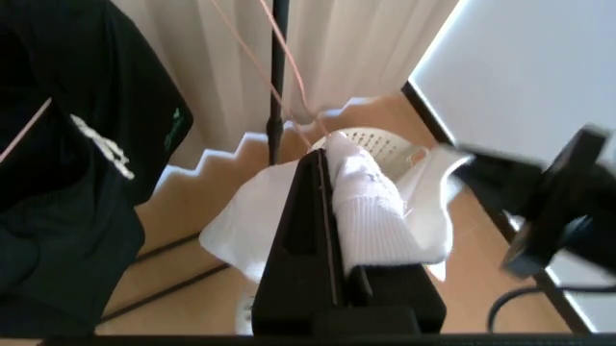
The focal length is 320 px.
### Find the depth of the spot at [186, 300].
Close to 1.2 m.

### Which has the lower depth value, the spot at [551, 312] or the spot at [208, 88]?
Going with the spot at [208, 88].

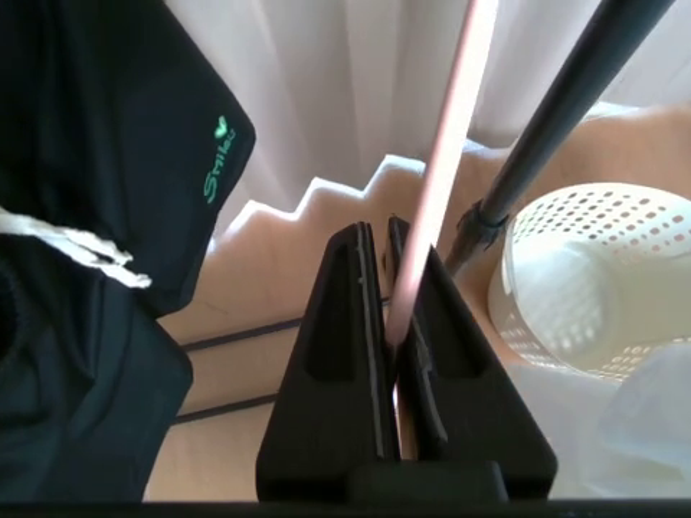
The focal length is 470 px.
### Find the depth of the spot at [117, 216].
Close to 0.3 m.

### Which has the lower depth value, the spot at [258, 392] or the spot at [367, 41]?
Going with the spot at [367, 41].

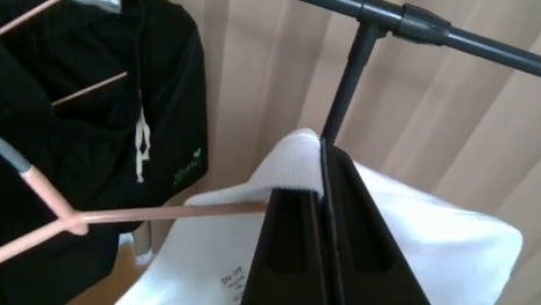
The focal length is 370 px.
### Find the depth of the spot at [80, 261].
Close to 0.7 m.

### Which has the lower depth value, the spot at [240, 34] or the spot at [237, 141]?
Going with the spot at [240, 34].

